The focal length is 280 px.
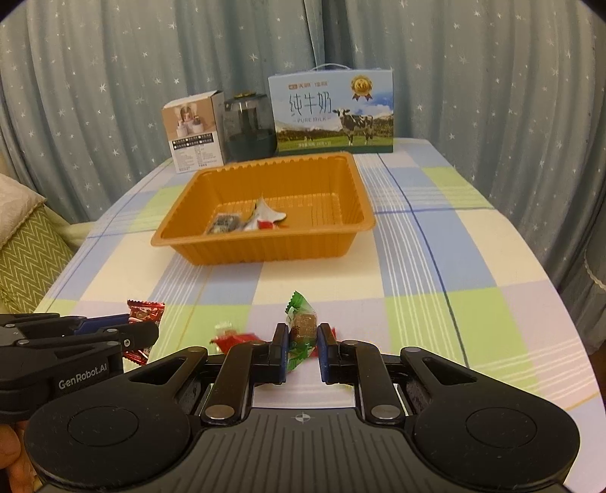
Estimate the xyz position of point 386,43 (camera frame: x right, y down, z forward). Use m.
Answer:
(0.240, -0.624, 0.603)

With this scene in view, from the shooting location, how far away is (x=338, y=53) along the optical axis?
0.66m

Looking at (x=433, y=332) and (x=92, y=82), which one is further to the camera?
(x=92, y=82)

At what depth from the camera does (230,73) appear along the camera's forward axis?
0.71m

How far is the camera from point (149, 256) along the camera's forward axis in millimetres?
409

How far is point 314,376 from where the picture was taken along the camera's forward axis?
241 mm

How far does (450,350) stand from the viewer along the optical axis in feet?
0.78

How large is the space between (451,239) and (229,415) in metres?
0.39

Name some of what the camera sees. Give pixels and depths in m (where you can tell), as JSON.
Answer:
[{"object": "green-wrapped brown candy", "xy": [301, 322], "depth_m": 0.143}, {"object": "green-patterned cushion", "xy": [27, 258]}]

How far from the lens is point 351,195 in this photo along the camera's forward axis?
38.5cm

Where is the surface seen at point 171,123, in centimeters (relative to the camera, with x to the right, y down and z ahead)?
(-32.2, -34.2, 58.4)

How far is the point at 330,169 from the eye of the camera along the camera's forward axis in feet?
1.49

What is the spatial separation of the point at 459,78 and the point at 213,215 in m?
0.80

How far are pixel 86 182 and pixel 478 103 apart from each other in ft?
5.03

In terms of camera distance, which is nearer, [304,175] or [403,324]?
[403,324]

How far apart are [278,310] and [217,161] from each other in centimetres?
50.2

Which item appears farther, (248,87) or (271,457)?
(248,87)

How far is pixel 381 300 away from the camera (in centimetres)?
30.0
